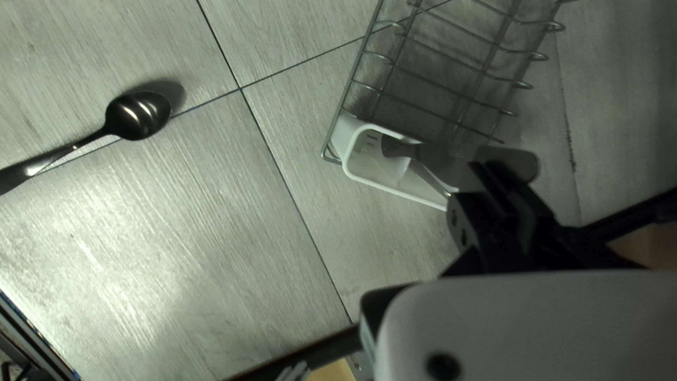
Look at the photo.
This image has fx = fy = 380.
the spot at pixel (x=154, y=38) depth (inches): 13
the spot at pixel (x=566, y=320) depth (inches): 3
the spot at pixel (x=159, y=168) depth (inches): 14
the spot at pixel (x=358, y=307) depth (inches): 4
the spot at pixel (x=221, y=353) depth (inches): 18
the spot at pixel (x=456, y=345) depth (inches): 3
